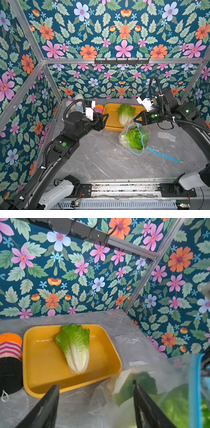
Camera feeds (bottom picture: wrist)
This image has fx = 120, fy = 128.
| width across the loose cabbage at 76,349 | 11.0 cm. |
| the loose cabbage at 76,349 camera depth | 44.0 cm. |
